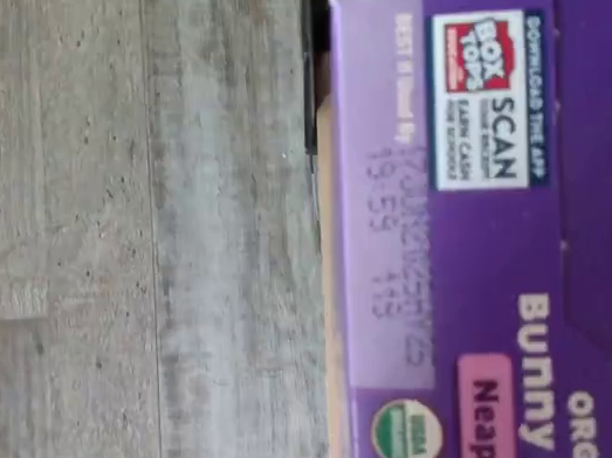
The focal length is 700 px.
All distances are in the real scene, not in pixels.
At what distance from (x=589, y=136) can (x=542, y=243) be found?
0.016 metres

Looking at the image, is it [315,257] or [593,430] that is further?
[315,257]

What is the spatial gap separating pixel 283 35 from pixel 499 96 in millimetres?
297

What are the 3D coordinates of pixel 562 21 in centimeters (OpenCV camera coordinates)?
(3.6, -2.9, 10.1)

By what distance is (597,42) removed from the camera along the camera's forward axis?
0.330 ft

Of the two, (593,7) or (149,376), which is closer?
(593,7)

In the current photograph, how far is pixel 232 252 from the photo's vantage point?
0.375 m

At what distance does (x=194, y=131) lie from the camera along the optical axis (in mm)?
379

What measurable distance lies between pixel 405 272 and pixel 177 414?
0.297 metres

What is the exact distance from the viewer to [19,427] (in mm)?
369

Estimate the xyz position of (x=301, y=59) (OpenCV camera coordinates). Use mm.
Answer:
(-3, -91, 382)

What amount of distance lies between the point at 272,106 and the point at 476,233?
29.1cm

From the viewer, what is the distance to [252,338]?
37.3 centimetres

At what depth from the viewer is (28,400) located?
37.0cm

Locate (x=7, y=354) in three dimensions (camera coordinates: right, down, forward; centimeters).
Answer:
(-15.8, 6.7, 37.1)

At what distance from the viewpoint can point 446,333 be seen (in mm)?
99

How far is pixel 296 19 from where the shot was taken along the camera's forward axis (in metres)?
0.383

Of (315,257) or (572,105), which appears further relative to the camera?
(315,257)

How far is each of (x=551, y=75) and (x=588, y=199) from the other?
0.059 ft

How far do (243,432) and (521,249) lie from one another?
0.973ft

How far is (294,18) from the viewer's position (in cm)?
38.3
